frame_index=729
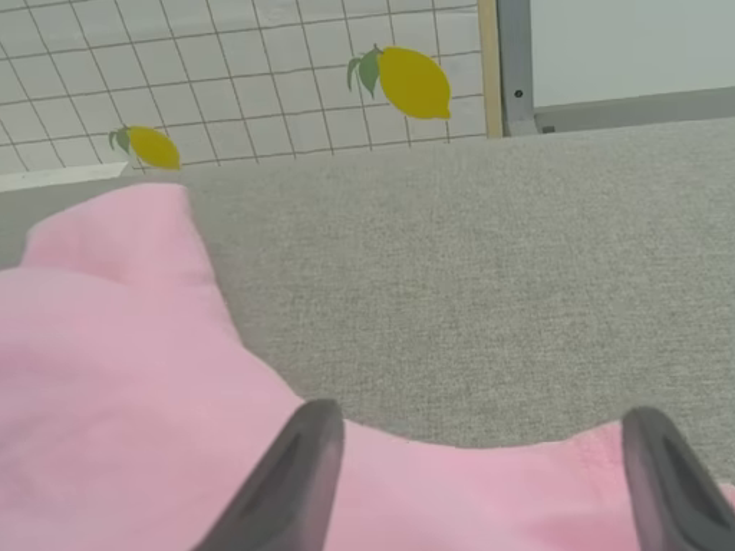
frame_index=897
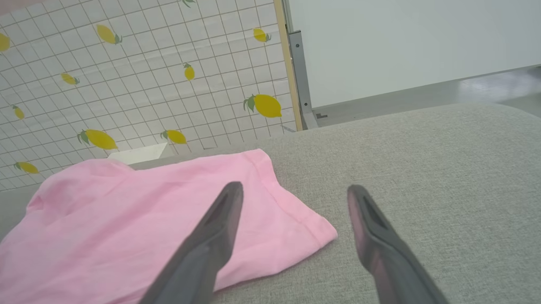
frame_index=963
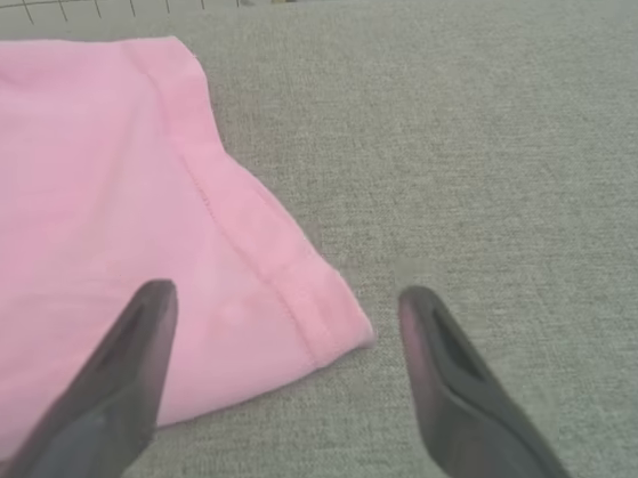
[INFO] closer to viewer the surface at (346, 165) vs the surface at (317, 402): the surface at (317, 402)
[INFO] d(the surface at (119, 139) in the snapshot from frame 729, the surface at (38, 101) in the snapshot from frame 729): 97mm
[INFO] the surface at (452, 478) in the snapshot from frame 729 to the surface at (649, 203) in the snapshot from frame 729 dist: 175mm
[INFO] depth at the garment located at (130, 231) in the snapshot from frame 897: 222mm
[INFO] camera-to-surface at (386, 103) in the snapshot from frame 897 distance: 1044mm
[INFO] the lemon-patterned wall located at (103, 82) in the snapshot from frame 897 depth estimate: 826mm
